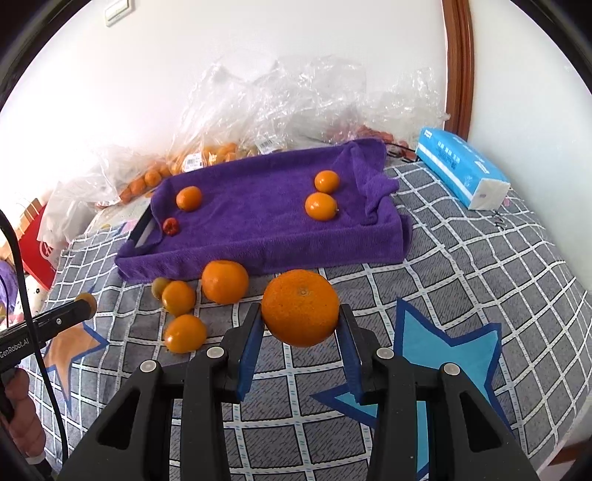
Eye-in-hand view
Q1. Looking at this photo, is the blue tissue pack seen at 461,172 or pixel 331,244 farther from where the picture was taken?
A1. blue tissue pack seen at 461,172

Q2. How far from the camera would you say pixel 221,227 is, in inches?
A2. 10.9

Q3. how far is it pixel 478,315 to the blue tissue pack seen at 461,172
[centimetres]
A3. 20.1

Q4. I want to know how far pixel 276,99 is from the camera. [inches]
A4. 13.2

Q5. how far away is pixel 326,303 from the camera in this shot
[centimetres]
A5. 10.2

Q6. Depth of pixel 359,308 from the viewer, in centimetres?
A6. 18.5

